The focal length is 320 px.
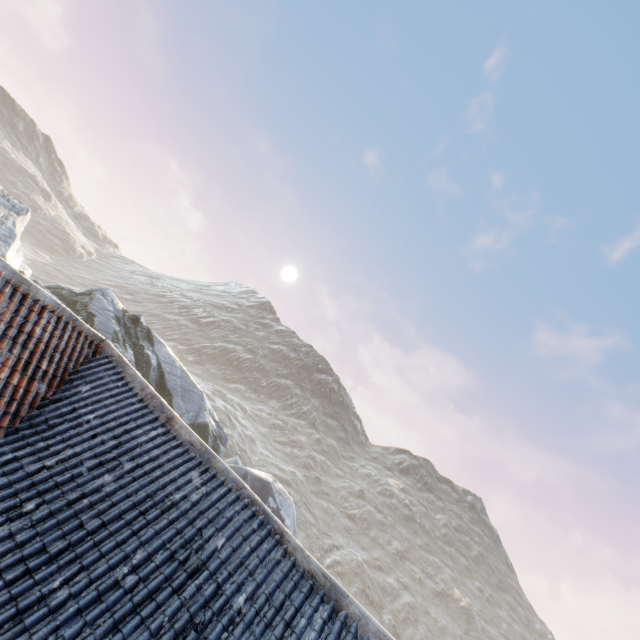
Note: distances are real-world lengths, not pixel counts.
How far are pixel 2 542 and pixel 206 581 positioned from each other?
2.49m

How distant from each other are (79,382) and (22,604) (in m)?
3.60

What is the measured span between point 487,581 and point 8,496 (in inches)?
4014

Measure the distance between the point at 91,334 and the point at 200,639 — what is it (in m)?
5.89

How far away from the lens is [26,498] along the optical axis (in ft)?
14.2

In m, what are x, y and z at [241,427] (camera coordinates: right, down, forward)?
(-13.29, 18.19, 54.16)

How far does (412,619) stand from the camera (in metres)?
40.6

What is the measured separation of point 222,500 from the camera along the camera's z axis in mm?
5199

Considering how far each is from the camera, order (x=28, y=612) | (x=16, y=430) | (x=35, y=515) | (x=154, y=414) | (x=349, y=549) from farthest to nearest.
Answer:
(x=349, y=549)
(x=154, y=414)
(x=16, y=430)
(x=35, y=515)
(x=28, y=612)

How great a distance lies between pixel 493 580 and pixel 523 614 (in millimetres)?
8401

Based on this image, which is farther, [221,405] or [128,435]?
[221,405]

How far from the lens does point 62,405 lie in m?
5.69

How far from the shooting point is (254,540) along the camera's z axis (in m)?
4.81

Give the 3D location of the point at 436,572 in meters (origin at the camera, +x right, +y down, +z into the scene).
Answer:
(22.06, 47.81, 60.59)

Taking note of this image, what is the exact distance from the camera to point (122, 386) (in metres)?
6.52

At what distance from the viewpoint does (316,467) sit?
213ft

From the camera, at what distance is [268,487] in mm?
24891

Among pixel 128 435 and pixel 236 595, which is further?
pixel 128 435

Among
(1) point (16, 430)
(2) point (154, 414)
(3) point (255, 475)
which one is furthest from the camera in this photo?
(3) point (255, 475)

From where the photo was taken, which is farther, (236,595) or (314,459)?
(314,459)

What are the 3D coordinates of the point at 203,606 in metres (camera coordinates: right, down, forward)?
(-1.45, 3.57, 3.99)

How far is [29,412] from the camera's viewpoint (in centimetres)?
537

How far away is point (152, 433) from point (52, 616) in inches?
104
